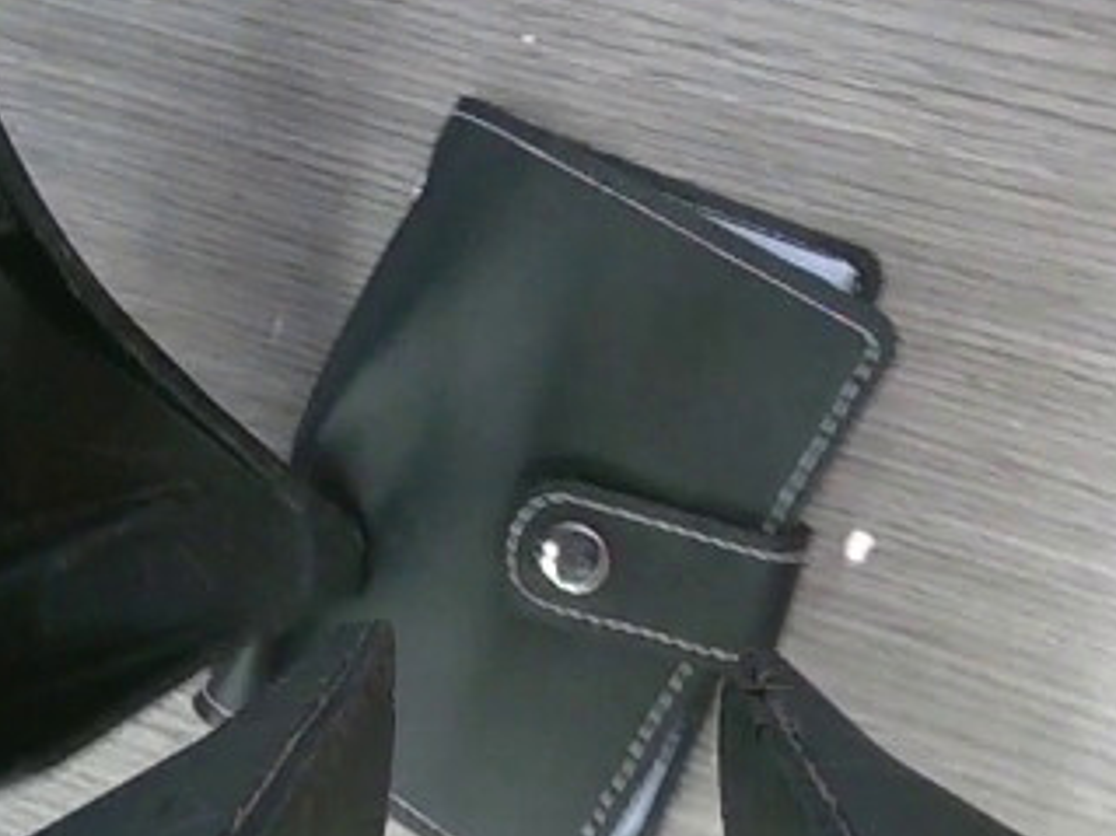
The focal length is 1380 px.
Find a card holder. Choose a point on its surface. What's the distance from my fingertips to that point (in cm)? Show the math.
Where the fingertips would meet: at (549, 671), depth ≈ 14.9 cm
Card holder: at (596, 376), depth ≈ 20.4 cm
Forward = object depth - fingertip depth = 20.4 - 14.9 = 5.5 cm
Right of the fingertips ≈ 0.6 cm
Down from the fingertips ≈ -3.7 cm
Straight-line distance = sqrt(forward^2 + right^2 + down^2) = sqrt(5.5^2 + 0.6^2 + (-3.7)^2) = 6.7 cm
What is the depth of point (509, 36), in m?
0.22
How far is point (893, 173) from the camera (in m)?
0.21
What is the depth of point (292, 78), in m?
0.23
